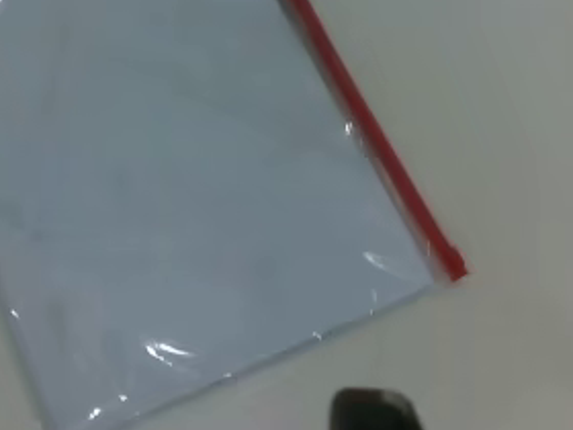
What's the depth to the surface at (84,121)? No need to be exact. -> 71 centimeters
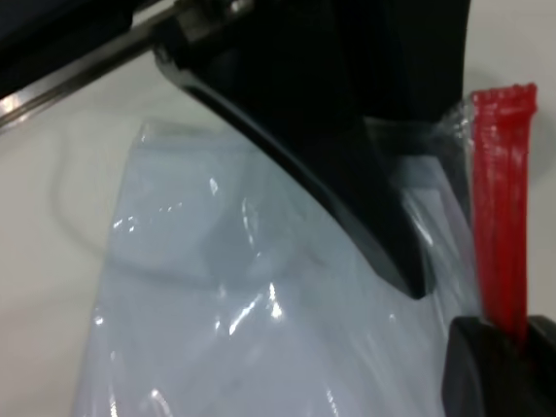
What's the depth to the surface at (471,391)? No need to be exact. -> 10 centimeters
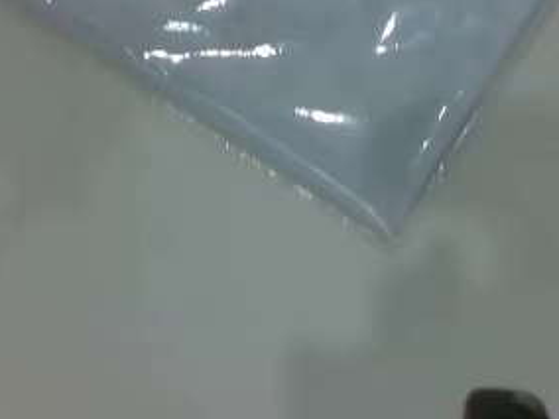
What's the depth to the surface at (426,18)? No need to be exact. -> 35 centimeters
